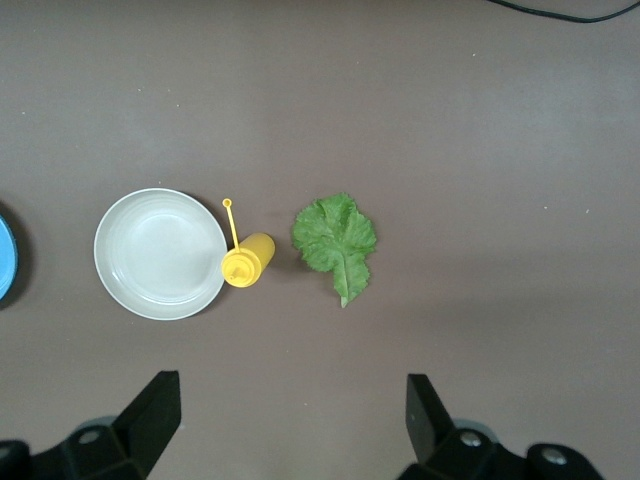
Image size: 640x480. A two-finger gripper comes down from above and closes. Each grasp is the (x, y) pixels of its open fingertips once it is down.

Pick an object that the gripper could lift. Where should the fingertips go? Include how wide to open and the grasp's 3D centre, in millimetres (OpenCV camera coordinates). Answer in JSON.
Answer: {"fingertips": [[215, 265], [273, 267]], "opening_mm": 70, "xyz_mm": [-94, 30, 467]}

